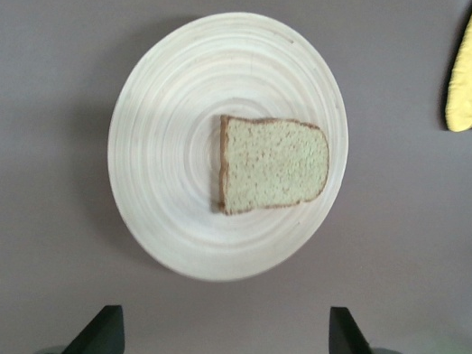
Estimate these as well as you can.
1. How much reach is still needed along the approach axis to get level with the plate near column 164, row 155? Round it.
Approx. 9 in
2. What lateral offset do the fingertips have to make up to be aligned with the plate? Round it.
3 in left
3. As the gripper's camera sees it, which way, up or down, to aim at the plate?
Up
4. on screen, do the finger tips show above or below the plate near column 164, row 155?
Below
